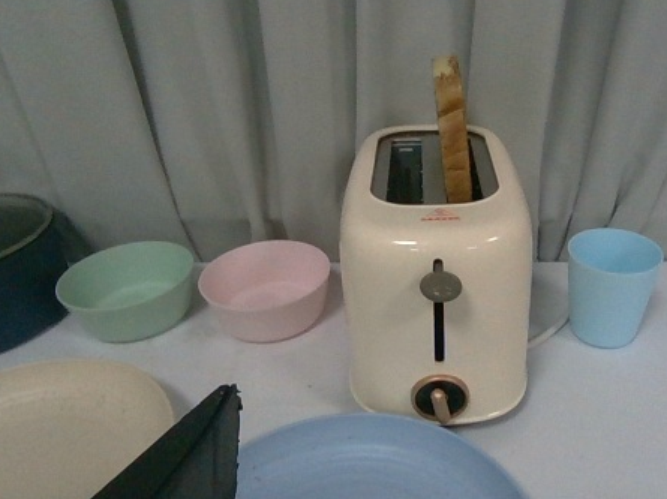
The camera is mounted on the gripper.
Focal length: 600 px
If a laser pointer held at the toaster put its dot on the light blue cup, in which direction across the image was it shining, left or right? right
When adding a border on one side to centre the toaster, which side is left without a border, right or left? left
